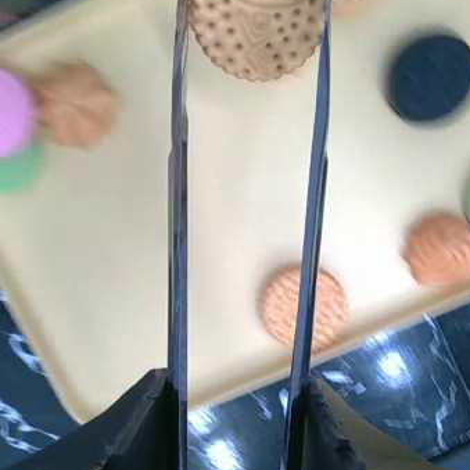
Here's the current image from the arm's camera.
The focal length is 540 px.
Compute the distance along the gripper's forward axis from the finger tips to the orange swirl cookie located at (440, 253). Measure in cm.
Roughly 13.7 cm ahead of the tips.
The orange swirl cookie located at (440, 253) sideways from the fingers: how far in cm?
From here, 10.7 cm to the right.
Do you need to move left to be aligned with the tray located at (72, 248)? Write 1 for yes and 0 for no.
1
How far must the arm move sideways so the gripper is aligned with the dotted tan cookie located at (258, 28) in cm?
Probably 0.6 cm to the right.
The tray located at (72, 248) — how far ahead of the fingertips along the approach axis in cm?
14.2 cm in the pointing direction.
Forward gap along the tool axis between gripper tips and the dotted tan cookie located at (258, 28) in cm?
About 11.7 cm, forward only.
